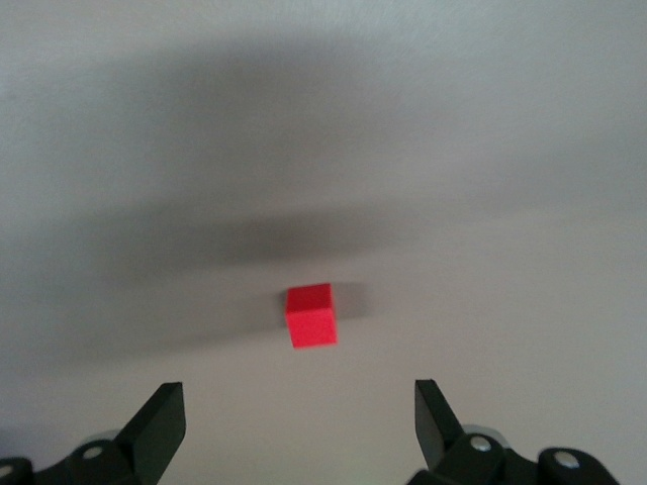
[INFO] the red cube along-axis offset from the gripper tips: 5 inches
